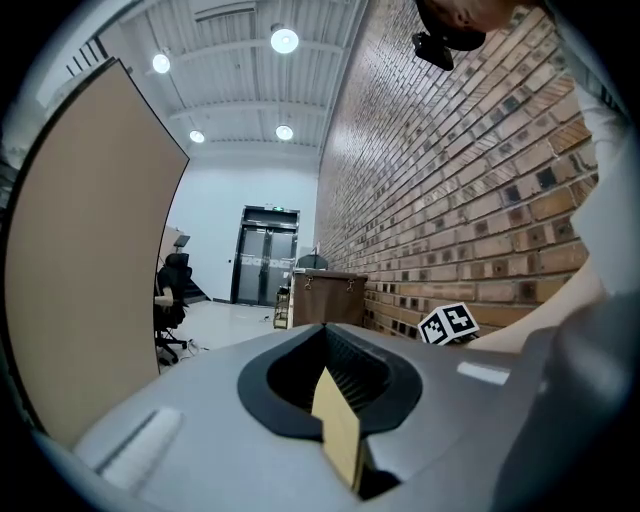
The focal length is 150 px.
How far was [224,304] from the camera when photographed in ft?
12.410

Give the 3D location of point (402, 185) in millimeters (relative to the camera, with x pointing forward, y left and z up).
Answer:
(700, -435, 362)

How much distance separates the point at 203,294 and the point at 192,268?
2.881ft

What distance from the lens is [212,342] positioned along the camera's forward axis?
163.5 centimetres

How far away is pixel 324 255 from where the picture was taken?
8.919 feet

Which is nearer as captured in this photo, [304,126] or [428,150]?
[428,150]

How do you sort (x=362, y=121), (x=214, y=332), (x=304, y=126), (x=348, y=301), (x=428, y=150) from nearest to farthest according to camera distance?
(x=428, y=150) → (x=348, y=301) → (x=362, y=121) → (x=214, y=332) → (x=304, y=126)

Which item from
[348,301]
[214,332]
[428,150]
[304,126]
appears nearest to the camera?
[428,150]

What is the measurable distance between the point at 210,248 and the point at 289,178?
11.225ft

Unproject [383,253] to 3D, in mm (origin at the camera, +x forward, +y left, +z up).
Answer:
(854, -375, 3)

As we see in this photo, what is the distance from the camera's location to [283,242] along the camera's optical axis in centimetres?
458.0

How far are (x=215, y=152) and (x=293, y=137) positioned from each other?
2990mm

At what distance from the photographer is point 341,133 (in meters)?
2.147

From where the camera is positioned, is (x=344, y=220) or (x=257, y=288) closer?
(x=344, y=220)

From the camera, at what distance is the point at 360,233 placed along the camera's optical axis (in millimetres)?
1218

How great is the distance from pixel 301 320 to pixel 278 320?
240.3 cm

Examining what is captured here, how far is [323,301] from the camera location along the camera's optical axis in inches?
29.90

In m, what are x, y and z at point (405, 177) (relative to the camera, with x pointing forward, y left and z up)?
(0.671, -0.441, 0.396)

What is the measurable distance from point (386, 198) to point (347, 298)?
2.096ft

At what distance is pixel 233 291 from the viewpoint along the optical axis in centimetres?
403.2

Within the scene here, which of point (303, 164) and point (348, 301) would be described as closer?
point (348, 301)

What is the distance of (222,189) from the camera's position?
4.281 meters

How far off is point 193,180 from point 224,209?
182.8 cm
